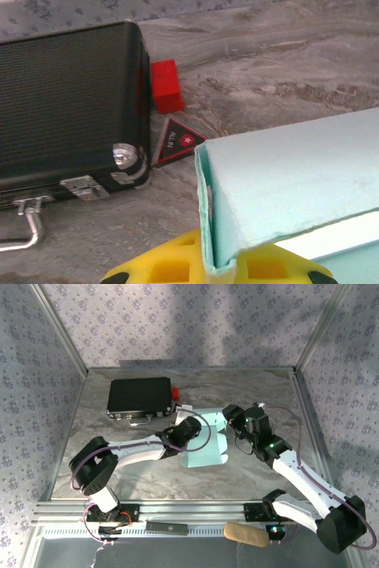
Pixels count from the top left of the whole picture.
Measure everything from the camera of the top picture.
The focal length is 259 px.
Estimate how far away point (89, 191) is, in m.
0.22
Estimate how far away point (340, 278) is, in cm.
14.6
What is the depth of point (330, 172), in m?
0.07
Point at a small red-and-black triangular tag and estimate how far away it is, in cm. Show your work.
Location: (177, 141)
Edge pixels: (166, 164), (187, 127)
Size in the image = sqrt((187 - 166)^2 + (164 - 127)^2) = 43 px
Physical size: about 4.8 cm
Depth = focal length * physical size / size in the image = 259 * 4.8 / 43 = 28.9 cm
